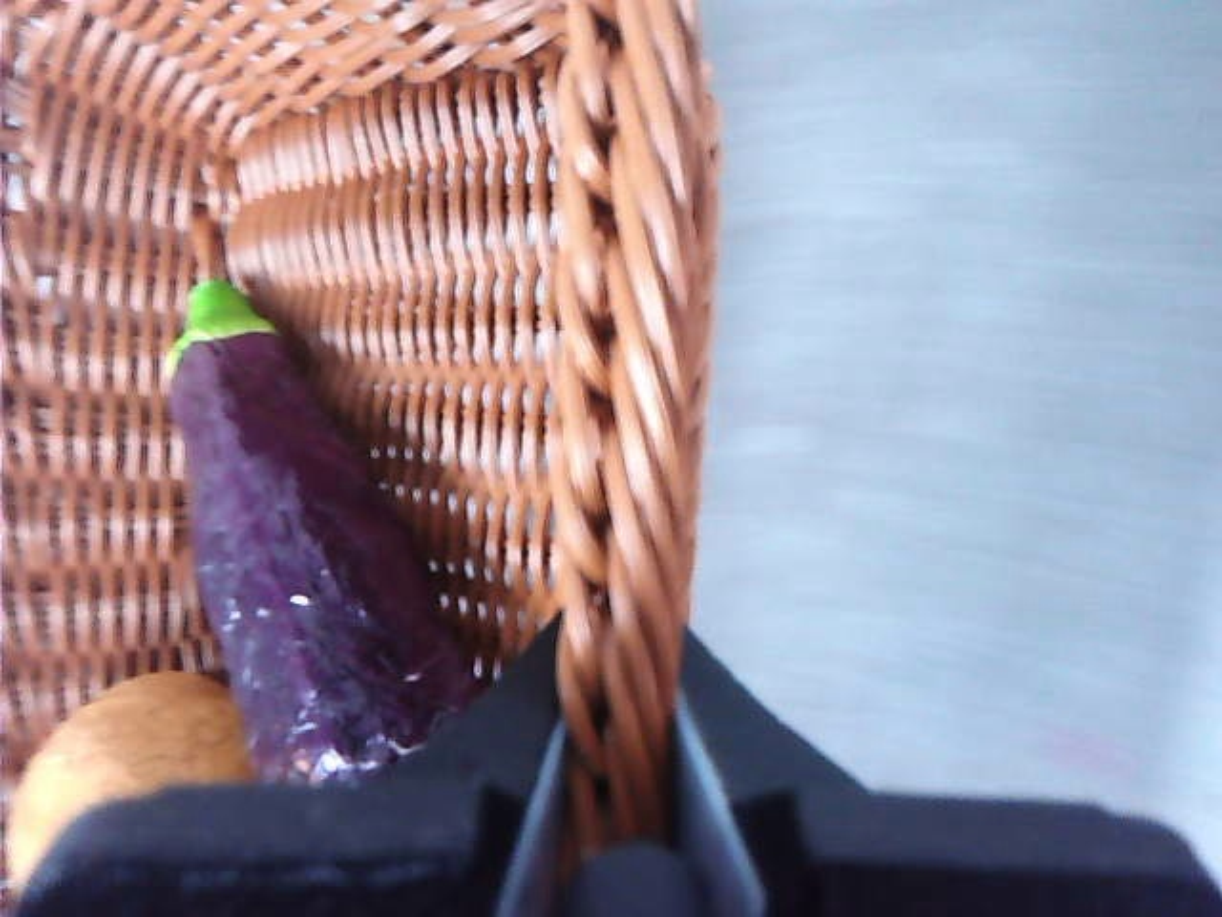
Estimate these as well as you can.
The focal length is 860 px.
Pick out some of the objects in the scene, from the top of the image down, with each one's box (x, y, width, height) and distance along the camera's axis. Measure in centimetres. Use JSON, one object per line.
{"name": "purple eggplant", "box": [170, 281, 307, 502], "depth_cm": 15.6}
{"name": "orange-brown round fruit", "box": [8, 672, 244, 218], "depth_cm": 17.9}

